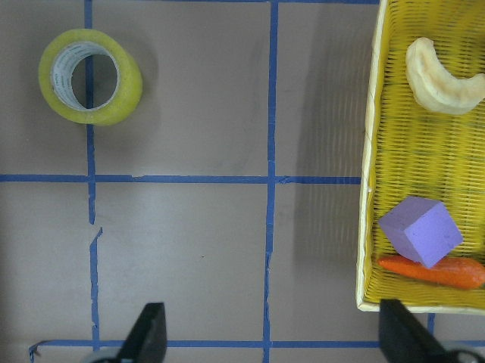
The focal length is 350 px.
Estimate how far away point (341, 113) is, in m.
0.473
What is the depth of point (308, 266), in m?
0.496
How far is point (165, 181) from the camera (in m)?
0.480
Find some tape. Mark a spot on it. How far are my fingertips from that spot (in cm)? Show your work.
Where the fingertips would meet: at (270, 309), depth ≈ 16.0 cm
Tape: at (74, 44), depth ≈ 41.6 cm
Forward = object depth − fingertip depth = 41.6 − 16.0 = 25.6 cm
Right of the fingertips ≈ -21.2 cm
Down from the fingertips ≈ -22.2 cm
Distance = √(forward² + right² + down²) = √(25.6² + (-21.2)² + (-22.2)²) = 40.0 cm
